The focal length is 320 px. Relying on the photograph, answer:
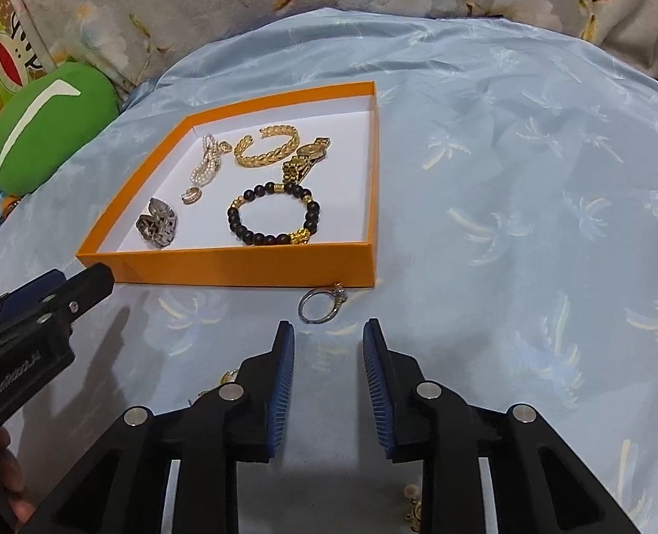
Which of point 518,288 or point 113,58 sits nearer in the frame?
point 518,288

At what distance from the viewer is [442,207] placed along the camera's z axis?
0.593 ft

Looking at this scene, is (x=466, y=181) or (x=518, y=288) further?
(x=466, y=181)

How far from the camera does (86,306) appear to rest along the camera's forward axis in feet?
0.40

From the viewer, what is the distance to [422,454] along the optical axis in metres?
0.07

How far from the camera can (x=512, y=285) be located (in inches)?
5.39

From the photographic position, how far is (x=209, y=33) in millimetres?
433

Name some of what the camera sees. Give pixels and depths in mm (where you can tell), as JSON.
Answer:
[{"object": "small ring", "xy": [192, 196]}, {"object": "silver watch", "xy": [157, 221], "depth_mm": 208}, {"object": "gold bangle", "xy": [267, 147]}, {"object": "silver ring", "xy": [324, 304]}, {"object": "black bead bracelet", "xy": [273, 214]}, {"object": "orange box", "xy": [234, 265], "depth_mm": 155}]

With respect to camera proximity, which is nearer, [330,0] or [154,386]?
[154,386]

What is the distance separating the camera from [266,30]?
1.190ft

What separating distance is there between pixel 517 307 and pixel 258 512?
0.14 meters

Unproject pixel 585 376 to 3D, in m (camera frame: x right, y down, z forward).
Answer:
(0.112, 0.050, 0.100)

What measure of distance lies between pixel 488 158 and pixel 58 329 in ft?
0.90

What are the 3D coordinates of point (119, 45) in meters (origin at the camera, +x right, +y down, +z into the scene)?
(-0.430, -0.447, 0.423)

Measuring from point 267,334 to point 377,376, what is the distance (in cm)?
7.1

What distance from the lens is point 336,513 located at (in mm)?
92

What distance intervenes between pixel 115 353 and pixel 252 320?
0.09 m

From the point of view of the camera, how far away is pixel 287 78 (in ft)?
1.24
